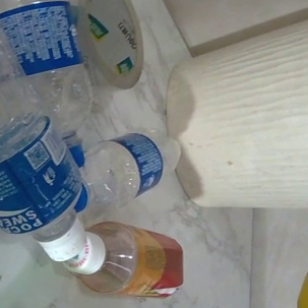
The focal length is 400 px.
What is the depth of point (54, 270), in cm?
30.9
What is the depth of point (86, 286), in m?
0.339
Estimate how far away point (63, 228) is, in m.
0.253
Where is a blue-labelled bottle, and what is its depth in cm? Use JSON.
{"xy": [20, 176], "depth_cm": 21.3}
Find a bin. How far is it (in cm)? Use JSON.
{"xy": [279, 124], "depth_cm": 43.2}
